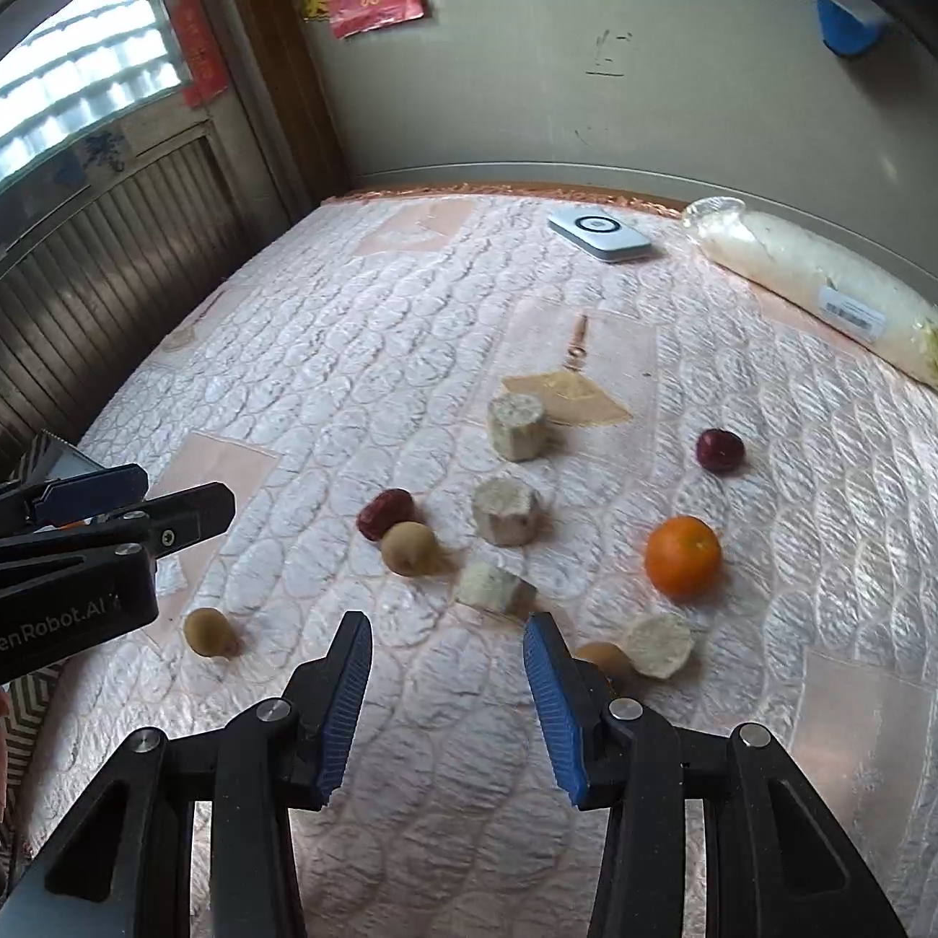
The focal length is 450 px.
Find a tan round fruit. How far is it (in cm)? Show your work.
Pixel: (410, 552)
Endpoints: (381, 549), (439, 549)
Size in pixels = 439 - 381 = 58 px
Real size: about 2.5 cm
Distance = focal length * real size / size in pixels = 450 * 2.5 / 58 = 19.4 cm
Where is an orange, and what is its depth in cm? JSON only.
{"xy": [682, 552], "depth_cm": 15.4}
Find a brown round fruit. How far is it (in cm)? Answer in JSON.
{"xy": [719, 447], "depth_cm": 18.5}
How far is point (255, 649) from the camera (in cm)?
19.3
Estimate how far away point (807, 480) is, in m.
0.18
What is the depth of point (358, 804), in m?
0.15
